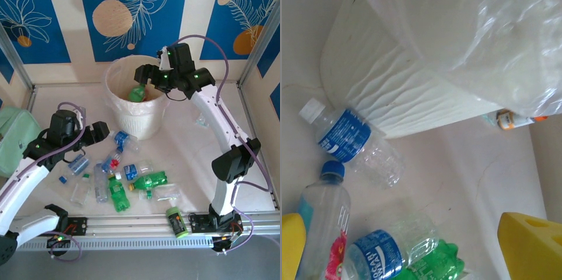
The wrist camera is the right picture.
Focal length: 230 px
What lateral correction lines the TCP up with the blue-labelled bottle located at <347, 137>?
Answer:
left by 0.07 m
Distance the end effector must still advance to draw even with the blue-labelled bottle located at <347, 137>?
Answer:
0.19 m
